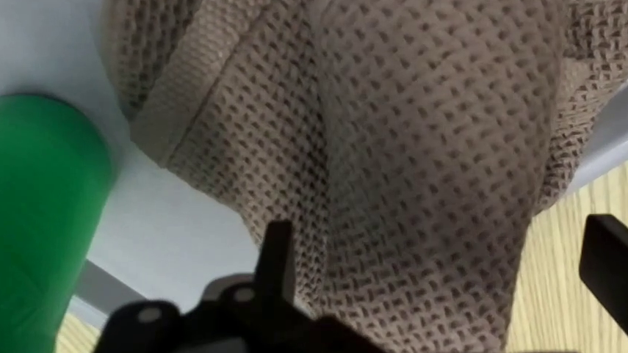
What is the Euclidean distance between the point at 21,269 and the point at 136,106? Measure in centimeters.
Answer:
7.3
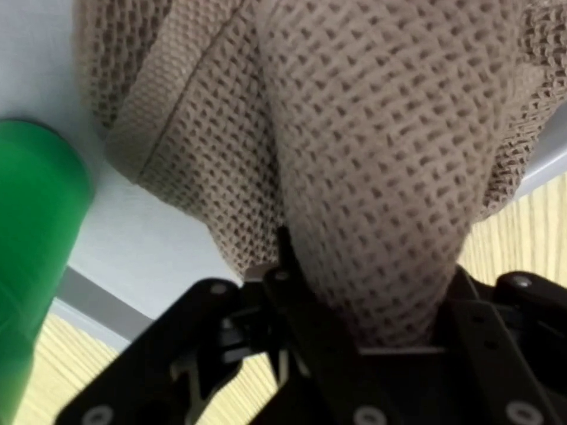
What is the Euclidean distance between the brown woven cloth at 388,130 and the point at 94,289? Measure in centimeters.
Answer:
19.2
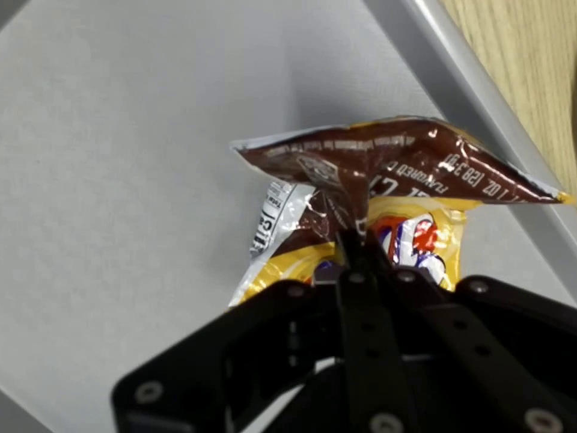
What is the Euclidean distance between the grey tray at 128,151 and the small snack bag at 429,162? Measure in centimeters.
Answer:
13.1
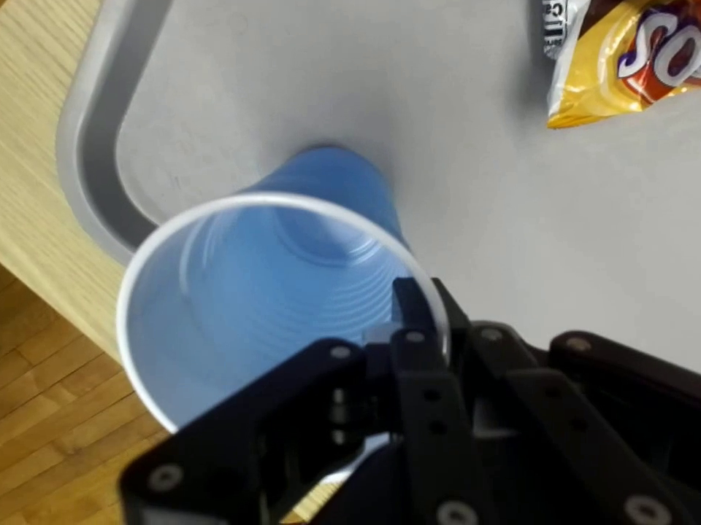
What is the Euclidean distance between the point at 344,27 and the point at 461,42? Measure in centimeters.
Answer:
4.9
